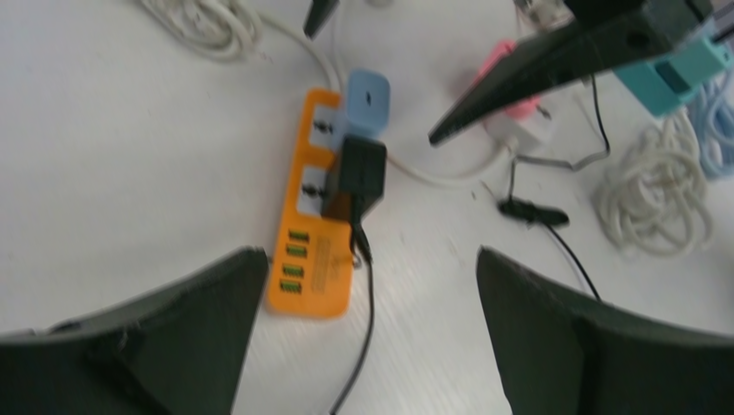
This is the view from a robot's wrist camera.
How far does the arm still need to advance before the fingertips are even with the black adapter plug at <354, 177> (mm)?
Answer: It's 64 mm.
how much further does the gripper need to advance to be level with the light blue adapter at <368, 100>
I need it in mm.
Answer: 121 mm forward.
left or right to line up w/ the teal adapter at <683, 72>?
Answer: My answer: right.
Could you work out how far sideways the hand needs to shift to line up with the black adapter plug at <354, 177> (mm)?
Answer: Maybe 8 mm to the left.
